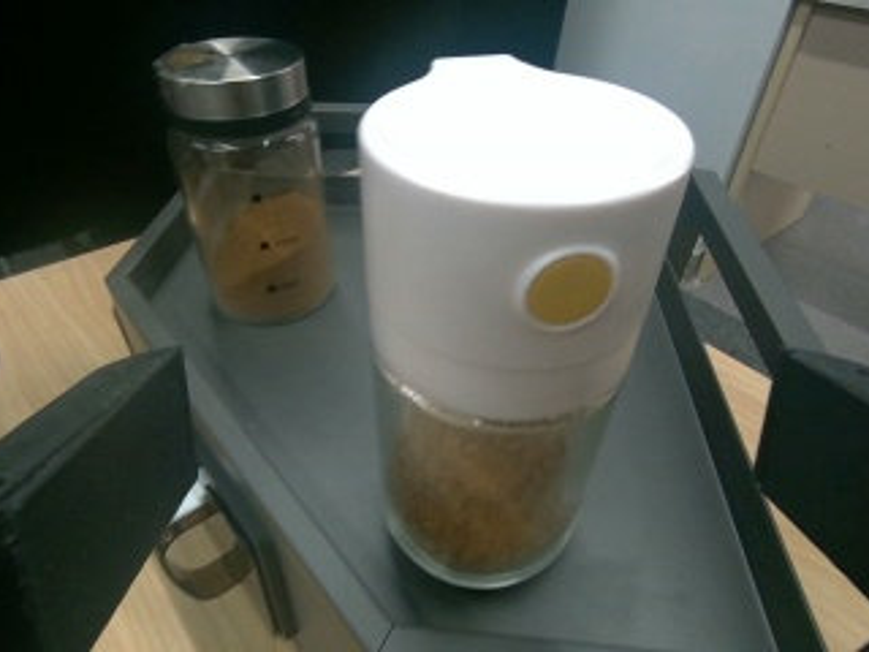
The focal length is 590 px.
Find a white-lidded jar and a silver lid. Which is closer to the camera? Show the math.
White-lidded jar: pixel (525, 161), depth ≈ 9.3 cm
Silver lid: pixel (229, 77), depth ≈ 20.4 cm
Compare the depths: 9.3 < 20.4
Answer: white-lidded jar
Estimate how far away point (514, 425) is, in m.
0.119
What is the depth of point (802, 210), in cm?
204.7
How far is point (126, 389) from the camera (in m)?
0.074
